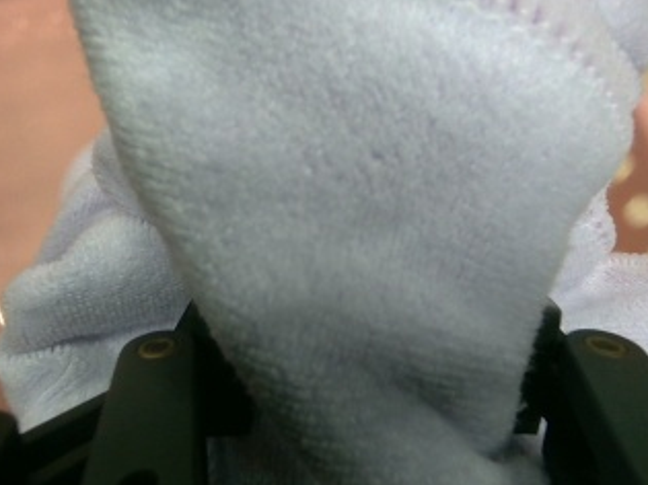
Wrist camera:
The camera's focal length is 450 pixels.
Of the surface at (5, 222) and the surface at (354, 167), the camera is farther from the surface at (5, 222).
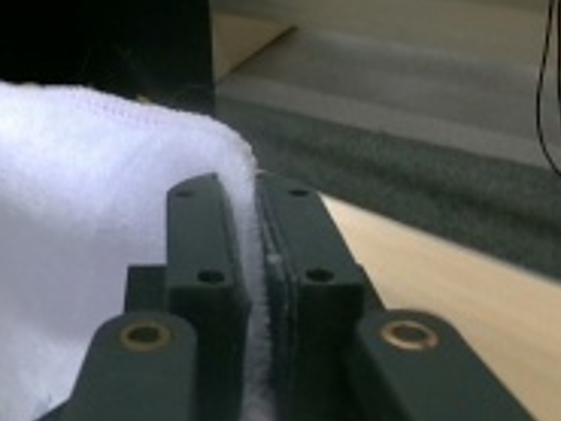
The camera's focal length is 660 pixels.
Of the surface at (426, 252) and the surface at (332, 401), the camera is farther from the surface at (426, 252).
